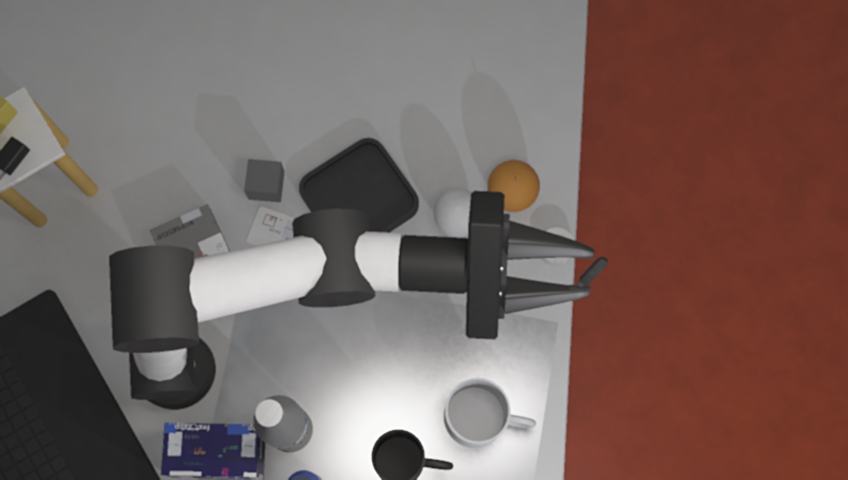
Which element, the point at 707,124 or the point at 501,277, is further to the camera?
the point at 707,124

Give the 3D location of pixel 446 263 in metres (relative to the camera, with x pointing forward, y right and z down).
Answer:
(1.140, 0.023, 0.024)

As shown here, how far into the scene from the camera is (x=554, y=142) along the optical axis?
158.7 cm

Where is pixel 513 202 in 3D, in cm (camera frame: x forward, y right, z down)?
(151.0, 12.0, -5.0)

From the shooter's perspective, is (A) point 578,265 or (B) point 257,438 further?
(A) point 578,265

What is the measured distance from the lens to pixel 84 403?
4.855 ft

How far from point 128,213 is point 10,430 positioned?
32.4 cm

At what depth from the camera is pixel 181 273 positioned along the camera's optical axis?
104.7 cm

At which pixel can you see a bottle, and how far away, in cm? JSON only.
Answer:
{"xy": [283, 424], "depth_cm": 129.8}

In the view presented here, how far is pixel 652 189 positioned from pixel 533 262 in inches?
29.68

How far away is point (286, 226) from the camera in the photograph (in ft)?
5.09

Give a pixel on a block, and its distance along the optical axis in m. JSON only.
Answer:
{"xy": [264, 180], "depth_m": 1.522}

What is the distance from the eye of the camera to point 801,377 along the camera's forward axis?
2.14 m

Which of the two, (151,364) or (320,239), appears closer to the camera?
(320,239)

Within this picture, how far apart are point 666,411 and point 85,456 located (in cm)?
110.9

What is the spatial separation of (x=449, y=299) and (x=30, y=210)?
566mm

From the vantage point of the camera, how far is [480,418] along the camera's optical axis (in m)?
1.49

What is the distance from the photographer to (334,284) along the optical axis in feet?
3.71

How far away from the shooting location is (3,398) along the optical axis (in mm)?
1479
